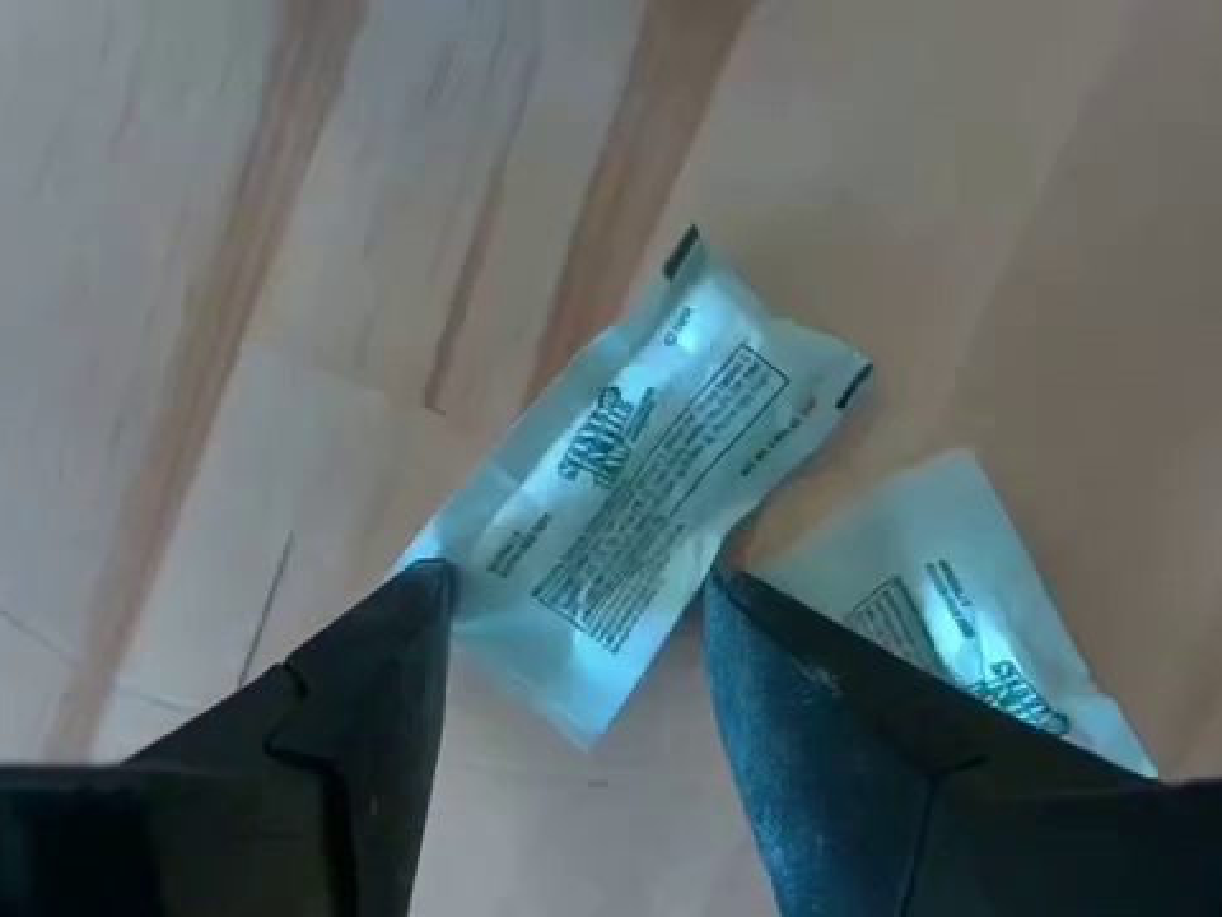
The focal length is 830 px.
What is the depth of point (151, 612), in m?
0.11
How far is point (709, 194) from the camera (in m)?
0.11
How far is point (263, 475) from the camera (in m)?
0.11
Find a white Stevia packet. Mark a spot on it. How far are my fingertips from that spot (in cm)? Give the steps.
Where the fingertips would meet: pixel (589, 609), depth ≈ 11.0 cm
White Stevia packet: pixel (701, 396), depth ≈ 10.5 cm
Forward = object depth − fingertip depth = 10.5 − 11.0 = -0.5 cm
Right of the fingertips ≈ 1.4 cm
Down from the fingertips ≈ -2.8 cm
Total distance = √(forward² + right² + down²) = √((-0.5)² + 1.4² + (-2.8)²) = 3.2 cm
